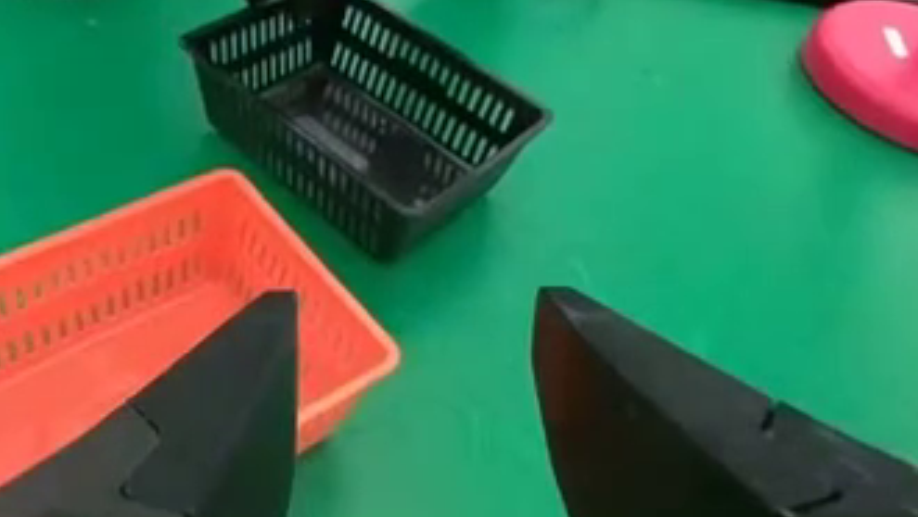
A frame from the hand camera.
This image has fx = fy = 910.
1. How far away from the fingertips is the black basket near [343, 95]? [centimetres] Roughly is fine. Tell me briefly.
About 39 centimeters.
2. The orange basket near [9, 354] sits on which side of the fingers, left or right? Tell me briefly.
Easy: left.
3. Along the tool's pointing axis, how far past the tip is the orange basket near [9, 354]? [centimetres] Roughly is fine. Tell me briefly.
Roughly 20 centimeters ahead of the tips.
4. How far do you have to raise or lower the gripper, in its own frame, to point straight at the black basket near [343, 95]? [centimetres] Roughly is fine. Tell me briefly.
Go 8 centimeters down.
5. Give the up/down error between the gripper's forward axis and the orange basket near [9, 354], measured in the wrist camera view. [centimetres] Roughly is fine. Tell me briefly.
Moving 13 centimeters down aligns it.
